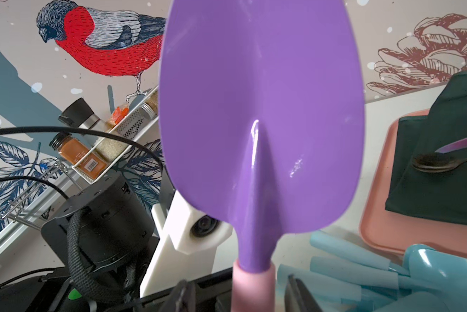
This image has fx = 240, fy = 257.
Measure the gap from the fingertips to the purple shovel at (262, 84).
[a] 0.039 meters
[b] 0.074 meters
[c] 0.020 meters

b

